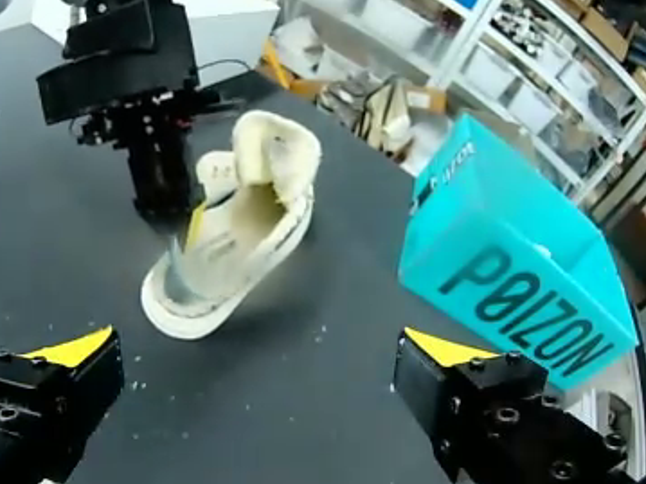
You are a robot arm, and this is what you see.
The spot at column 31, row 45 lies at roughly 0.44m from the camera.
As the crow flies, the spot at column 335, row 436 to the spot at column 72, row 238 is 0.31m.
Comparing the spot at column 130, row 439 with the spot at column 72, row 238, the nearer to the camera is the spot at column 130, row 439.
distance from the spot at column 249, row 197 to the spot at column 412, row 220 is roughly 0.29m
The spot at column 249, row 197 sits 0.36m from the camera.
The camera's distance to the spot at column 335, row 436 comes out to 0.32m.
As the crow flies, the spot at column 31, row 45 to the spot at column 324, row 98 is 1.68m.
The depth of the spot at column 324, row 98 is 1.97m.
